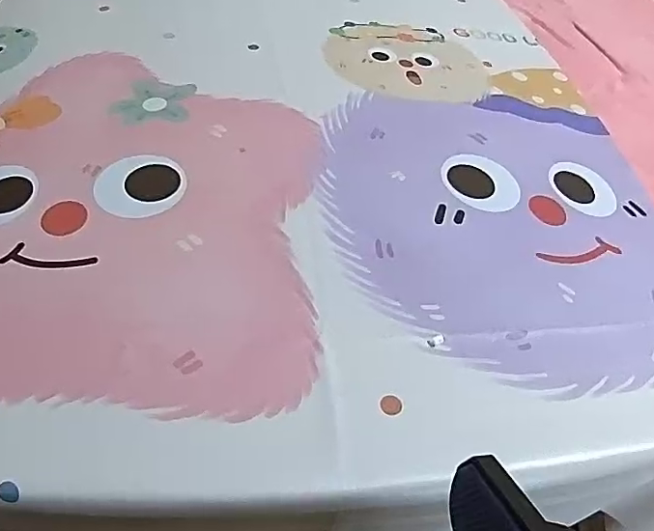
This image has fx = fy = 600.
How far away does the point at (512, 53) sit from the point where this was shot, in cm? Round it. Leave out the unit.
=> 64
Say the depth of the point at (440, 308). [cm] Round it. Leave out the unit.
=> 38
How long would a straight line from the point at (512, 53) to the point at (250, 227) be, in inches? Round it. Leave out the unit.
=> 17
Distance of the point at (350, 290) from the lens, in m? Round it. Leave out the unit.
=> 0.38
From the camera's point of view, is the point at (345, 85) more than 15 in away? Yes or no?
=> yes
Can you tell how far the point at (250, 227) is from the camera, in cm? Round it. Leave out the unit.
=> 41
